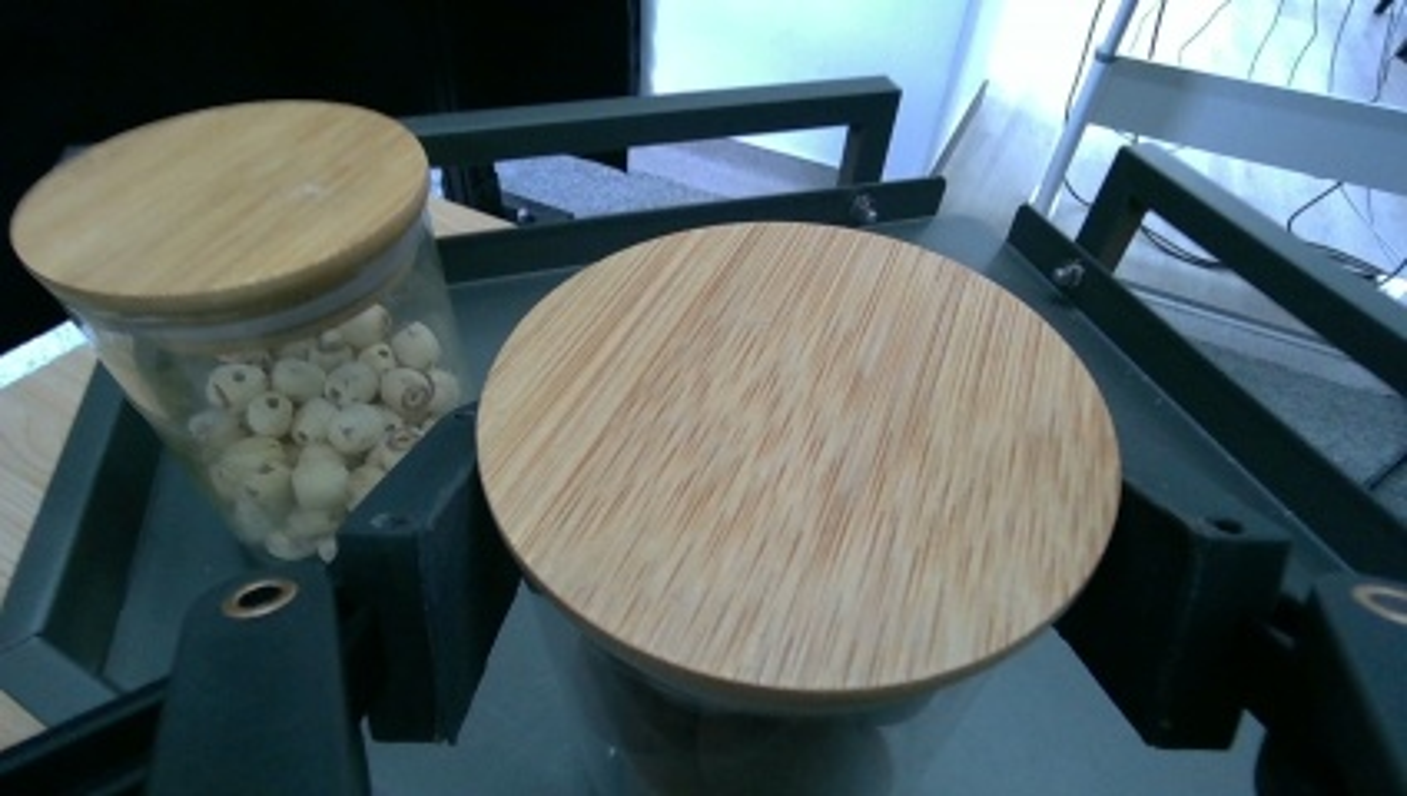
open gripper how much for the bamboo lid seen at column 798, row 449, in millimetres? 52
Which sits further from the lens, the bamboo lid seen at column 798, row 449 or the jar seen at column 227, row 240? jar
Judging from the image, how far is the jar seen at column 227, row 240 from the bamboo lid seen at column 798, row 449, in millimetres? 101
